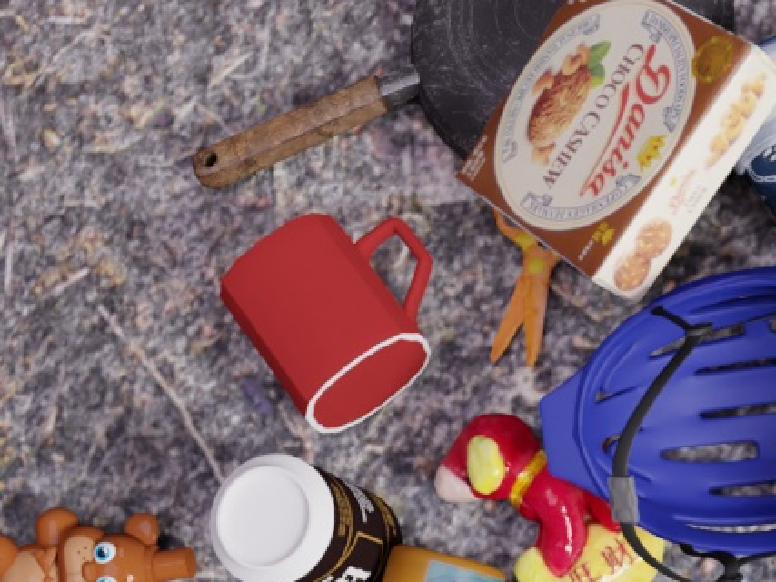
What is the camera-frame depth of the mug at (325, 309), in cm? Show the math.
Edges: (282, 224), (400, 392)
Real size across the view: about 12.0 cm
Size in pixels = sqrt((400 - 282)^2 + (392 - 224)^2) = 205 px
Focal length: about 1670 px
Depth = focal length * real size / size in pixels = 1670 * 12.0 / 205 = 97.8 cm
